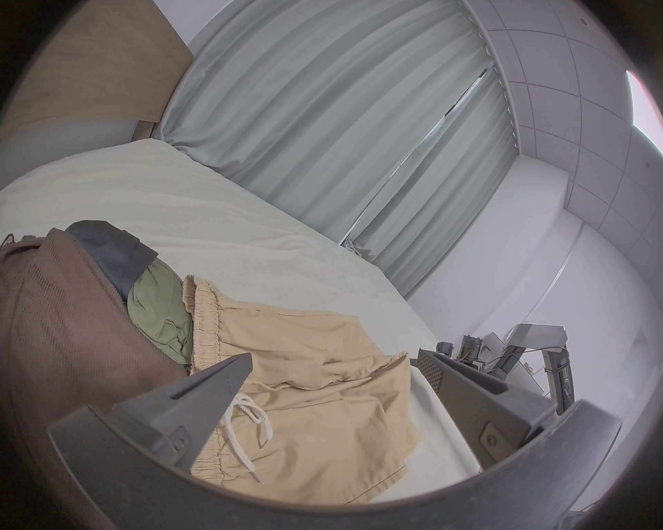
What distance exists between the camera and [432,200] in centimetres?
147.7

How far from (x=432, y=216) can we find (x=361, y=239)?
773mm

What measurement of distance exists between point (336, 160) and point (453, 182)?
3.929 ft

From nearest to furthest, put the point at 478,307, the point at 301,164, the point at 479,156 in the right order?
the point at 301,164
the point at 479,156
the point at 478,307

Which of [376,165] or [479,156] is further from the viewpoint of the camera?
[479,156]

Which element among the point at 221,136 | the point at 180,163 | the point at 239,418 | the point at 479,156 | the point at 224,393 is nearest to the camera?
the point at 224,393

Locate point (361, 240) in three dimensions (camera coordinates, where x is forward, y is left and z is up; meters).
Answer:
(1.505, -0.252, 0.211)

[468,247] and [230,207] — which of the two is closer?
[230,207]

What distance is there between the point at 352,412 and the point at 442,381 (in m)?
0.264

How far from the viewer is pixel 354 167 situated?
1098 mm

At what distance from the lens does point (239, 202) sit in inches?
27.30

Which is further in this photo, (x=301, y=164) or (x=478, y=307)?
(x=478, y=307)

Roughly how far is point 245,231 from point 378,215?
3.776 ft

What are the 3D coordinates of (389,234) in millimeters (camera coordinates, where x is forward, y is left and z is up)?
(1537, -514, 273)

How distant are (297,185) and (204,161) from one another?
56.0cm

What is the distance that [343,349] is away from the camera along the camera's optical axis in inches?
15.01

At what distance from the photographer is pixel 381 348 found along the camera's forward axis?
0.504 metres

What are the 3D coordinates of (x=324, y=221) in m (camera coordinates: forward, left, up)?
(1.290, 0.051, 0.318)

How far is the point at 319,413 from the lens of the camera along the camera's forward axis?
22.4cm

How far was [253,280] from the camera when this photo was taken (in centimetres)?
37.9

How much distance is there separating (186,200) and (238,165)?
57.8cm

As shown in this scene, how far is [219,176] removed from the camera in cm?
79.7

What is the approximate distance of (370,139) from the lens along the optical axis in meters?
1.009
